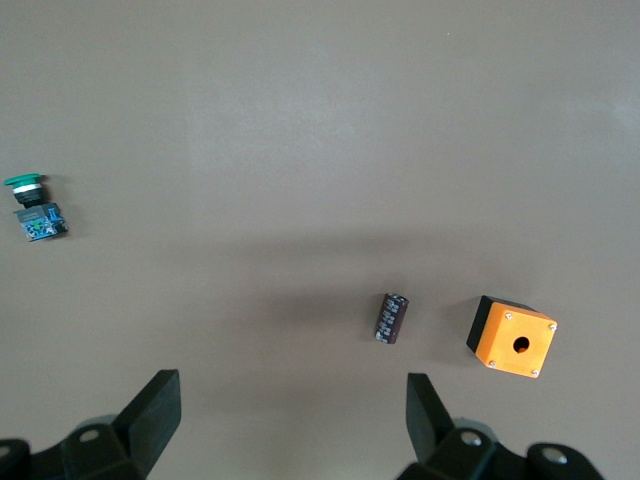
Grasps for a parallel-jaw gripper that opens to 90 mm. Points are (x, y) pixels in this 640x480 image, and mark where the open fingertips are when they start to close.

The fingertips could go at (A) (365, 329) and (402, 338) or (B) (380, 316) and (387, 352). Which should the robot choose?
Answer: A

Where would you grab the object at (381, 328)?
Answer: [[372, 312], [405, 320]]

